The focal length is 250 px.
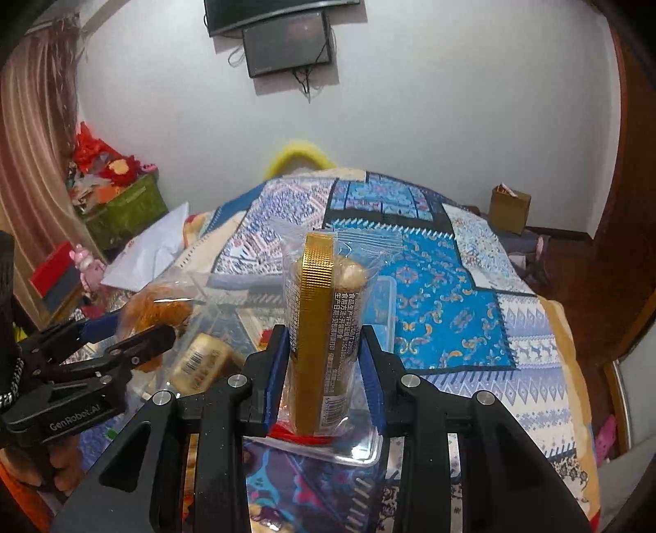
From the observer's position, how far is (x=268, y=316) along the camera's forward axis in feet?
1.023

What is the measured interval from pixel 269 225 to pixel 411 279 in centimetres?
26.4

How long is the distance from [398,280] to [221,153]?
1307 mm

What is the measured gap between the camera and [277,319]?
11.95 inches

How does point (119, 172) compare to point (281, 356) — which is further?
point (119, 172)

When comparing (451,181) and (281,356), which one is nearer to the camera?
(281,356)

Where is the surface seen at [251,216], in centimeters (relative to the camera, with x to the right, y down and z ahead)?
(-13.2, -10.7, 46.5)

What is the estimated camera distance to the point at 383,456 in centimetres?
17.0

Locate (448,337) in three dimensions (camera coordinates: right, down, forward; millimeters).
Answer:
(137, 71, 243)

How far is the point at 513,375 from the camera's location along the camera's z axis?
19.1 centimetres

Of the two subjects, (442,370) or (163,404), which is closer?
(163,404)

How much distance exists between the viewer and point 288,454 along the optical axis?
0.181m

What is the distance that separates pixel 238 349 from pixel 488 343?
0.946ft

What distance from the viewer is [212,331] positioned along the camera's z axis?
0.310m

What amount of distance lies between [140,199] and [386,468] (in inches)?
66.38

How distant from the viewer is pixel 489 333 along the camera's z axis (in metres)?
0.237

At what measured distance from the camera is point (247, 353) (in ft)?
0.902

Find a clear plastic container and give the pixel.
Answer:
(388, 304)

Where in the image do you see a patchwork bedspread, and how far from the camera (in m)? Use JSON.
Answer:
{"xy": [431, 287], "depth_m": 0.292}
